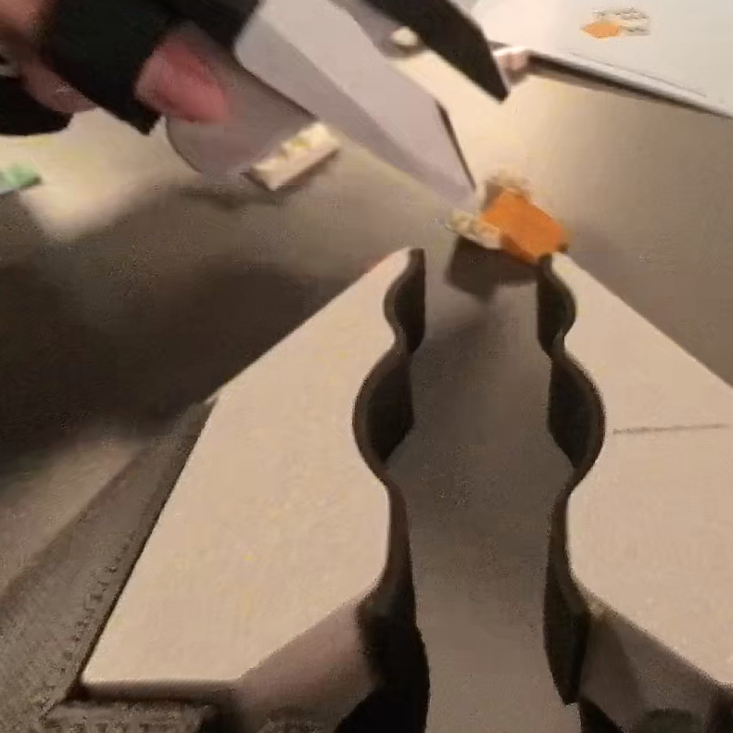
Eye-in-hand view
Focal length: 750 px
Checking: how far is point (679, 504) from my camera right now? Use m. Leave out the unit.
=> 0.077
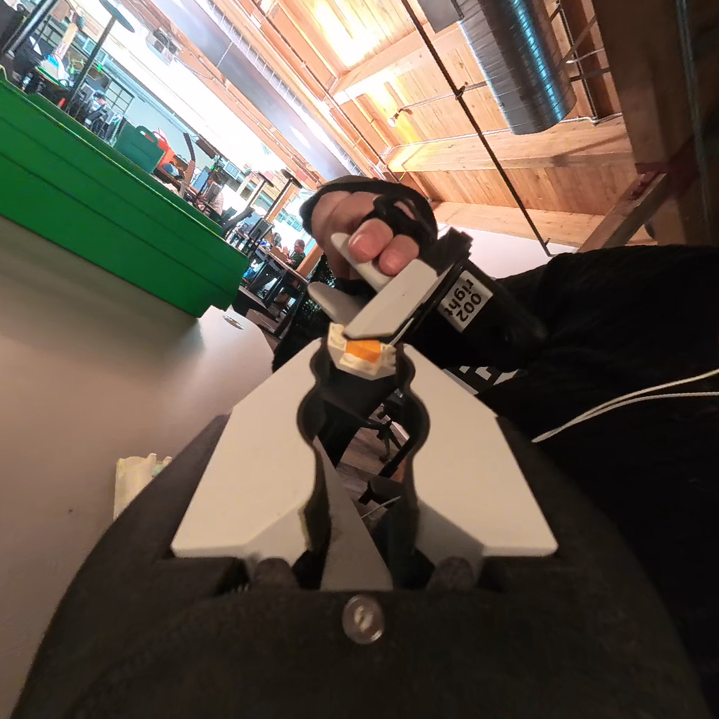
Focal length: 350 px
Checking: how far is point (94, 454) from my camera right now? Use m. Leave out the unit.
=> 0.170
